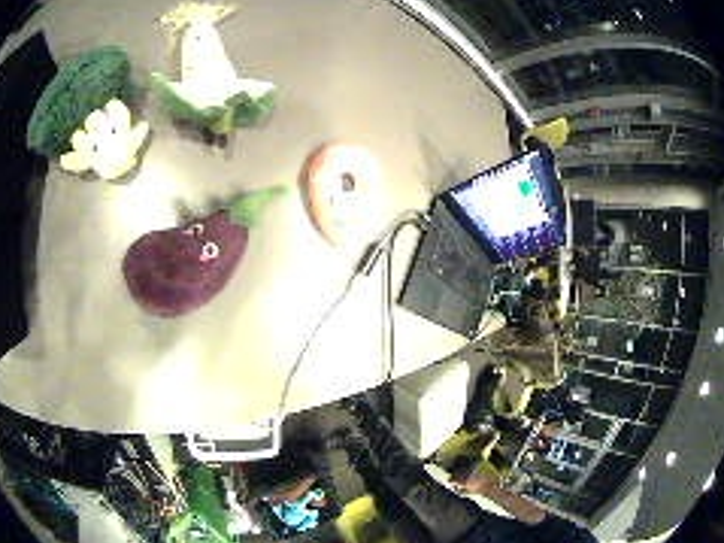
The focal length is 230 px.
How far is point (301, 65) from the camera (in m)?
0.29
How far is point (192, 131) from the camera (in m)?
0.23
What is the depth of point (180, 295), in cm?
17.4
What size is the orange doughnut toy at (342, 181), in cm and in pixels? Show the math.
Actual size ≈ 15.0 cm
Edge pixels: (337, 142), (351, 238)
Size in pixels = √((351 - 337)² + (238 - 142)²) = 97 px
